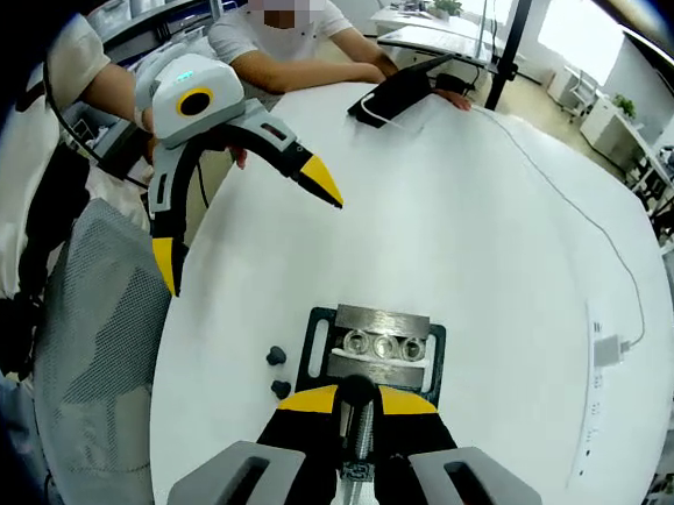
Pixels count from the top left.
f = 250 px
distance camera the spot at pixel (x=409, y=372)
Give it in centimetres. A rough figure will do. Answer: It's 17 cm away.
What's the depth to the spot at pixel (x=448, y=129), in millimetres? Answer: 377 mm from the camera.
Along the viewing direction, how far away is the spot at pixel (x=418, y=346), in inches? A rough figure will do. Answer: It's roughly 7 in from the lens.
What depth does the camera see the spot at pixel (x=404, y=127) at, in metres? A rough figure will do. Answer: 0.38 m.
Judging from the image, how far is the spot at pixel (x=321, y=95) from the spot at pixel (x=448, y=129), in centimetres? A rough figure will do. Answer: Roughly 26 cm.
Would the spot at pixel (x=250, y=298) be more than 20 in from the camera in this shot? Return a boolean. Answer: false
